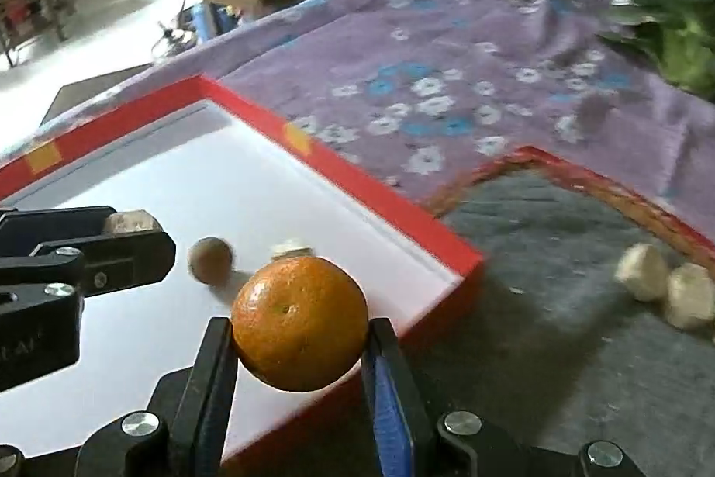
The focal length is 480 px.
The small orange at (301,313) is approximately 3cm in width.
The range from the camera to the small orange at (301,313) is 11cm.
